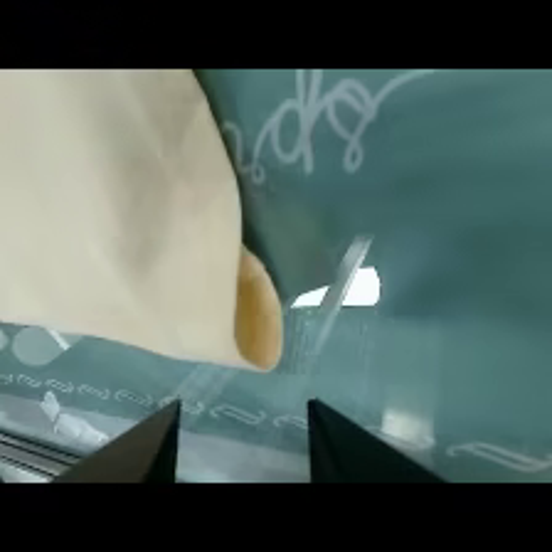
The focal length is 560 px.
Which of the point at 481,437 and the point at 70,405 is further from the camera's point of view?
the point at 70,405

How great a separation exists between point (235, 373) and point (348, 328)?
0.072 metres

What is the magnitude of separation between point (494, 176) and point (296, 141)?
0.163 feet

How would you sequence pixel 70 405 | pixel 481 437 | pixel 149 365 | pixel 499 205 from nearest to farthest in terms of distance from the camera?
pixel 499 205 < pixel 481 437 < pixel 149 365 < pixel 70 405

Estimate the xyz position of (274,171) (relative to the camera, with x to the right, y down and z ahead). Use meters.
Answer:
(0.010, -0.038, 0.159)

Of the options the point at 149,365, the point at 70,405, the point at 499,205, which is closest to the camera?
the point at 499,205

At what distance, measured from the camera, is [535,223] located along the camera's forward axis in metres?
0.128

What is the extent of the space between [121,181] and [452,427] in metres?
0.136

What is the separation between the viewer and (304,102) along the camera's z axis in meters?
0.140

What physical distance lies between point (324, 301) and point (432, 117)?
0.071m

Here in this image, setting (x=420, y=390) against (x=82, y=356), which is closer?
(x=420, y=390)

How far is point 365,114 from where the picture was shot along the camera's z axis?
0.437 feet

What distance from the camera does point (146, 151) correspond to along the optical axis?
0.579 ft

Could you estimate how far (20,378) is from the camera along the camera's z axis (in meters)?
0.409

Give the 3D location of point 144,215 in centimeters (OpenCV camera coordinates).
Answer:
(-3.2, -3.1, 19.1)

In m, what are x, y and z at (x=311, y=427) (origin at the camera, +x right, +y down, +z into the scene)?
(0.024, 0.040, 0.186)

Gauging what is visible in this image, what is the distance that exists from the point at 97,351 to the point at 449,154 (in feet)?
0.738

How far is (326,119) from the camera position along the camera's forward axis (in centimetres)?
14.0

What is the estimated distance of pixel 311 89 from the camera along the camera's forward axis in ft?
0.449

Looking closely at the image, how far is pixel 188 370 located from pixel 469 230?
157 mm

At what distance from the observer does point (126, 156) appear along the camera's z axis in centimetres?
18.0

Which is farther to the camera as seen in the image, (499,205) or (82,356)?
(82,356)

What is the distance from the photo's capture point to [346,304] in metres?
0.177
